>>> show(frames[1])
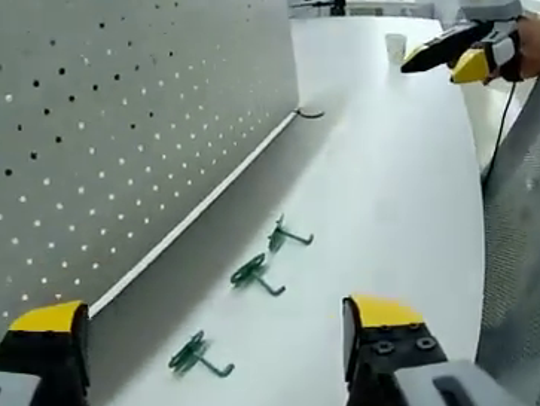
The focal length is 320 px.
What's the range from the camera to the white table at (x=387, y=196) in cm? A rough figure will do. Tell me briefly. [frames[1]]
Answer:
The depth of the white table at (x=387, y=196) is 38 cm.
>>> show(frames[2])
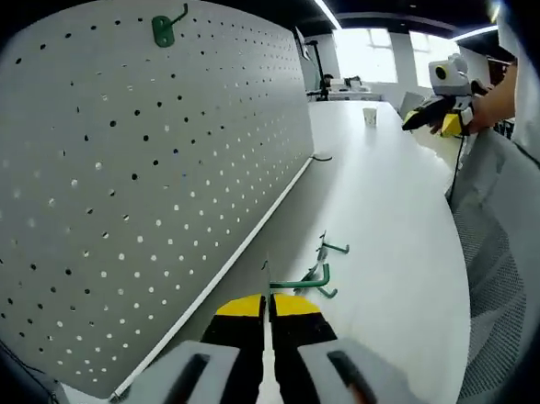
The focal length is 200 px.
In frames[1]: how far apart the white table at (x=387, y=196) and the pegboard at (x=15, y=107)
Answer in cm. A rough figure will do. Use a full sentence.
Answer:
Measured point to point, the white table at (x=387, y=196) and the pegboard at (x=15, y=107) are 41 cm apart.
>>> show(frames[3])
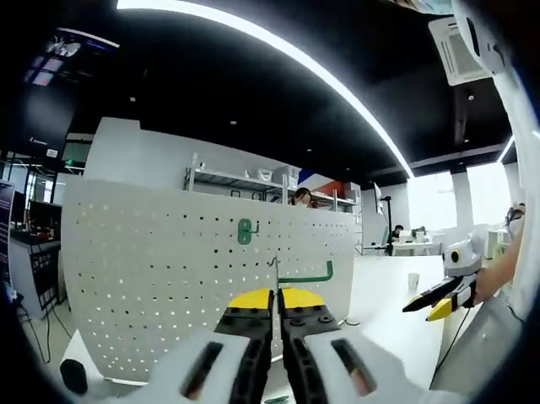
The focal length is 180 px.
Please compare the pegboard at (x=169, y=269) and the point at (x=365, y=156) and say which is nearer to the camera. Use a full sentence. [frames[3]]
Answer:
Between the pegboard at (x=169, y=269) and the point at (x=365, y=156), the one more in the foreground is the pegboard at (x=169, y=269).
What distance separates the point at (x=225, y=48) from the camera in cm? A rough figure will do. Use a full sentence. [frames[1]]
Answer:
The z-distance from the camera to the point at (x=225, y=48) is 37 cm.
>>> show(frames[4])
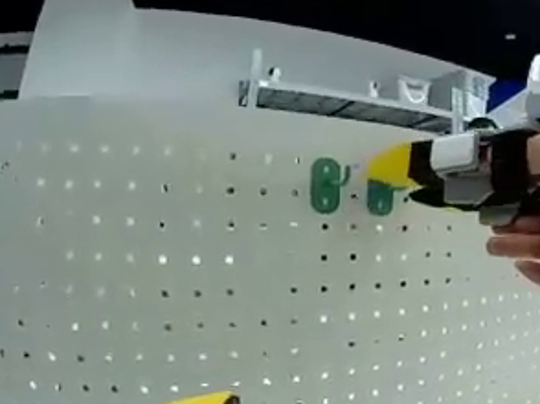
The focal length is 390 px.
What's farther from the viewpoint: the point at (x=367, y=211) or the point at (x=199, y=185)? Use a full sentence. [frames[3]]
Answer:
Of the pair the point at (x=367, y=211) and the point at (x=199, y=185), the one farther out is the point at (x=367, y=211).
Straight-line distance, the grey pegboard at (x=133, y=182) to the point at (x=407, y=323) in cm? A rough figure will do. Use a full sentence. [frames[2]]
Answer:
Going straight from the grey pegboard at (x=133, y=182) to the point at (x=407, y=323) covers 31 cm.
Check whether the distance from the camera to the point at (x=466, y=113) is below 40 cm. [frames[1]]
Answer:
no
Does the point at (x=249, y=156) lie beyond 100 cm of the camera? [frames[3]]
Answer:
yes
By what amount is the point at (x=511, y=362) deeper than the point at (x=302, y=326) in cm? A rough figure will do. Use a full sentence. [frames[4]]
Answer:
Along the optical axis, the point at (x=511, y=362) is offset behind the point at (x=302, y=326) by 5 cm.
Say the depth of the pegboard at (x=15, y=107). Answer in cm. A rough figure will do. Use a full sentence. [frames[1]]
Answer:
The range from the camera to the pegboard at (x=15, y=107) is 17 cm.
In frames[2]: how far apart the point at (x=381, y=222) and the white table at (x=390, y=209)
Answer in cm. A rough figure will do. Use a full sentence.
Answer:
The Euclidean distance from the point at (x=381, y=222) to the white table at (x=390, y=209) measures 4 cm.
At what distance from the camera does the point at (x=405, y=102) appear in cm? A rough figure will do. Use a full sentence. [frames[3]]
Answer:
Along the camera's viewing axis, the point at (x=405, y=102) is 187 cm out.
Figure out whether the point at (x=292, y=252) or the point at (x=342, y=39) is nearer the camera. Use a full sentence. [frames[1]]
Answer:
When the point at (x=342, y=39) and the point at (x=292, y=252) are compared by distance to the camera, the closer is the point at (x=292, y=252).
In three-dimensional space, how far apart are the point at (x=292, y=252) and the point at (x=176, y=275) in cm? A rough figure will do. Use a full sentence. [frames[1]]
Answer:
As the crow flies, the point at (x=292, y=252) to the point at (x=176, y=275) is 13 cm.
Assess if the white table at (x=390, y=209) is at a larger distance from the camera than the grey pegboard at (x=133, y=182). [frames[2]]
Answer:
yes
